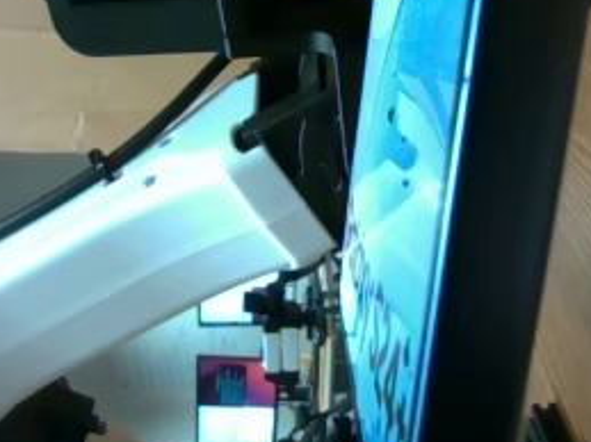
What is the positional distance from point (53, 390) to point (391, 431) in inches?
13.22

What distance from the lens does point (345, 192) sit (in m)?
0.242

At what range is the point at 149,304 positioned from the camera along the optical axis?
0.932ft

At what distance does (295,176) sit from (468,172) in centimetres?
20.0

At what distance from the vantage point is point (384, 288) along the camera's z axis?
7.3 cm

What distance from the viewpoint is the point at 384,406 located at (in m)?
0.067

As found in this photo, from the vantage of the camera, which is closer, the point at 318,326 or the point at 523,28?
the point at 523,28

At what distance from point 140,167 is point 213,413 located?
145.59 inches

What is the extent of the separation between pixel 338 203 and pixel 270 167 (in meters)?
0.025

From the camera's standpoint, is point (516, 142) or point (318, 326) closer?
point (516, 142)

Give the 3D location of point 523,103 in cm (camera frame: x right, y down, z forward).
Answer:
(1.4, -0.7, 4.5)

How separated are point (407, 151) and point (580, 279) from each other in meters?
0.508

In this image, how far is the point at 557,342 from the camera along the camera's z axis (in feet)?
1.871

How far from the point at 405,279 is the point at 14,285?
0.823 feet

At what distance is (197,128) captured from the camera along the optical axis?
0.275m

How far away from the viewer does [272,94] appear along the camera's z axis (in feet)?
0.861

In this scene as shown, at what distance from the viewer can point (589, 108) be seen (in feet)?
1.668

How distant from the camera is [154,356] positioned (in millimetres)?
3806

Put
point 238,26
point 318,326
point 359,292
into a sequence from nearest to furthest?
point 359,292 → point 238,26 → point 318,326

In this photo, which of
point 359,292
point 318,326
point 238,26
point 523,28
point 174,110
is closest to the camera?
point 523,28

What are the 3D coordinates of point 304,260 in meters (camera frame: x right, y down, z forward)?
(0.004, 0.014, 0.258)

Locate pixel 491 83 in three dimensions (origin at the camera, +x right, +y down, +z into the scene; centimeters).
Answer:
(1.2, -0.9, 4.5)
